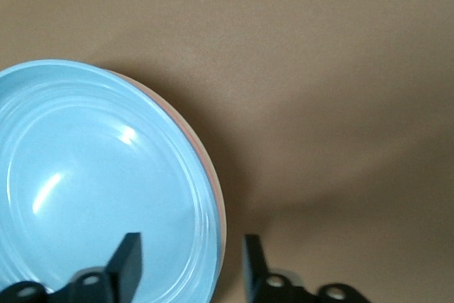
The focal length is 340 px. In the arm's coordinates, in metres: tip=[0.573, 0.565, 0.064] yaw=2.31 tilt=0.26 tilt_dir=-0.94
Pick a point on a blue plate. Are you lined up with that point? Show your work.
Blue plate: pixel (64, 160)
Where the gripper would land: (211, 228)
Gap right in the image ≈ -0.113 m
Gap up in the image ≈ 0.034 m
Image right, in the arm's axes = (cos(yaw), sin(yaw)) = (cos(2.31), sin(2.31)) = (-0.674, 0.739)
Image up, in the arm's axes = (-sin(yaw), cos(yaw)) = (-0.739, -0.674)
Move = gap right × image right + gap up × image up = -0.113 × (-0.674, 0.739) + 0.034 × (-0.739, -0.674) = (0.051, -0.106) m
Target = tip + move = (0.573, 0.565) + (0.051, -0.106) = (0.624, 0.459) m
Distance to move = √(0.051² + (-0.106)²) = 0.118 m
Lined up (within 0.02 m)? 0.118 ≥ 0.02, so no
